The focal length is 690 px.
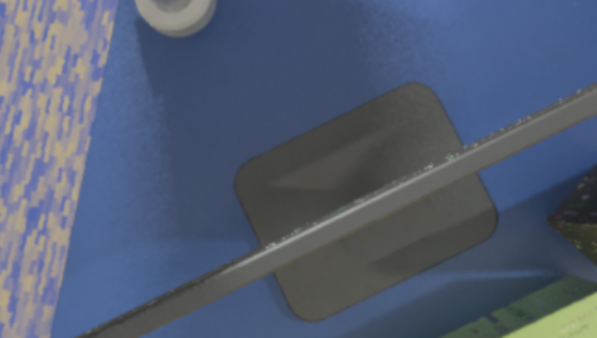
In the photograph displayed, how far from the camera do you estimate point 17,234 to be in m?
1.463

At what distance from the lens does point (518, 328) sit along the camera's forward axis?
1.899ft

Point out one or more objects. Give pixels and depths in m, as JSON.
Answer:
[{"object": "monitor", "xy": [350, 172], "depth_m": 0.673}]

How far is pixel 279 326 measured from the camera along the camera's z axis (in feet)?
2.233

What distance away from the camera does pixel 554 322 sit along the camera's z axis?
0.573m

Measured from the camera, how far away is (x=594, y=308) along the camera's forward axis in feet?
1.874
